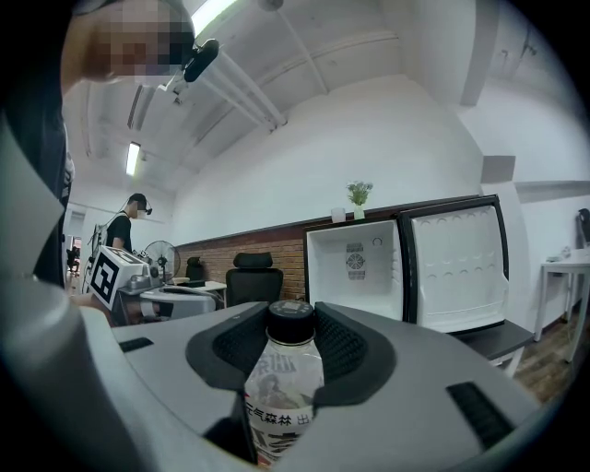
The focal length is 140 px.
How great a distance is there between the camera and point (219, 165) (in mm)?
2222

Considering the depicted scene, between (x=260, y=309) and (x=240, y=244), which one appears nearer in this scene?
(x=260, y=309)

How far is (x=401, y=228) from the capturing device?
0.43m

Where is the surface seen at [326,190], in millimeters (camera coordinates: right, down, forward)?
(282, -386, 1183)

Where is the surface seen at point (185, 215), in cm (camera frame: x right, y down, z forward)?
(-254.4, -43.8, 275.0)

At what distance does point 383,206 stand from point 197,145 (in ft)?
10.19

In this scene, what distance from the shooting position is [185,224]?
8.770 feet

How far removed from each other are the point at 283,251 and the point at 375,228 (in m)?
1.04

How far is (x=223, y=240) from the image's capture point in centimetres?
199.1

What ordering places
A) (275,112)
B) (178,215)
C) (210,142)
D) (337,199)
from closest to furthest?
(337,199)
(275,112)
(210,142)
(178,215)

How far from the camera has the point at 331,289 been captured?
758 millimetres

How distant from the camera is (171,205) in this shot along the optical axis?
3411mm

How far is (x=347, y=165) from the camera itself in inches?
43.79

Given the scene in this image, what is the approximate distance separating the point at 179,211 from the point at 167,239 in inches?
37.79

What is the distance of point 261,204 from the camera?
5.065 ft

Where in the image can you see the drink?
(280, 387)

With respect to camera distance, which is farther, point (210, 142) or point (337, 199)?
point (210, 142)

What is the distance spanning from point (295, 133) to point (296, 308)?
1.85 metres
